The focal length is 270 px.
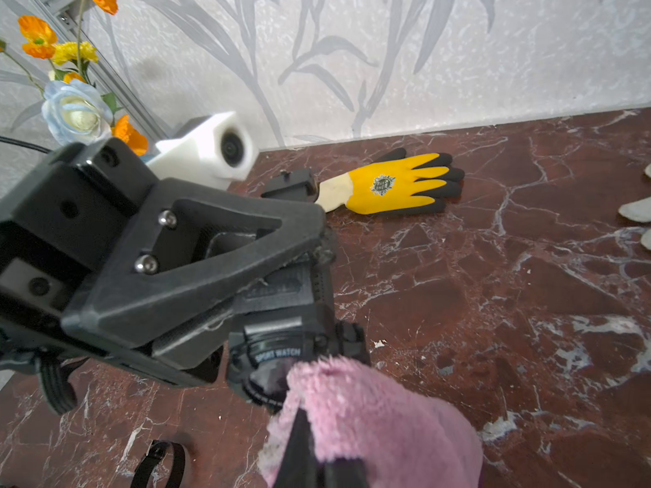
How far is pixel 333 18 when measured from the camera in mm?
477

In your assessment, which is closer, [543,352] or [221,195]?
[221,195]

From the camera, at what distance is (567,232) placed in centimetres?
34.7

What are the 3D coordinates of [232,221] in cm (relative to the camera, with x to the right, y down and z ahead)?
(-3.9, -0.9, 11.5)

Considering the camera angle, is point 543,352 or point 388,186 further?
point 388,186

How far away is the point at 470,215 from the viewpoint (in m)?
0.40

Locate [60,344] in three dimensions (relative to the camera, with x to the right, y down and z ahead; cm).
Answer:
(-9.7, 3.4, 9.7)

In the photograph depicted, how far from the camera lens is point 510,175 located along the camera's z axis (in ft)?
1.38

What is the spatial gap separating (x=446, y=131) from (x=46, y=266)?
1.877ft

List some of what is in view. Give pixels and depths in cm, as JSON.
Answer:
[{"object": "dial", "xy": [265, 383], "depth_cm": 9.6}, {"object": "black watch", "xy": [275, 358], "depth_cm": 9.1}]

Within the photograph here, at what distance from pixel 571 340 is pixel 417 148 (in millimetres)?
358

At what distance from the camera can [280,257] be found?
0.09 meters

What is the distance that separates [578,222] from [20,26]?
0.76 m

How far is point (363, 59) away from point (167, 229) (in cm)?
52.5

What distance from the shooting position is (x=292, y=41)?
52.2 centimetres

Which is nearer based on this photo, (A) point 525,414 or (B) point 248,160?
(B) point 248,160

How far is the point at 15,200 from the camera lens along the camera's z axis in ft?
0.28

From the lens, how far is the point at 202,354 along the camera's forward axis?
0.362 feet
